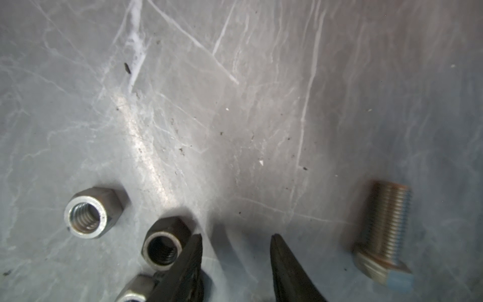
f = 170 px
How far must I push the gripper forward so the fingertips line up with the silver nut at [86, 224]? Report lengths in cm. Answer in a sentence.
Counting only the direction the gripper points, the silver nut at [86, 224] is ahead of the jaw tips by 0.8 centimeters.
To center the silver nut at [86, 224] on the gripper's axis, what sideways and vertical motion is required? Report lengths in cm. Answer in a sentence.
To face the silver nut at [86, 224] head-on, the hand should translate 8.6 centimeters to the left and 0.5 centimeters up.
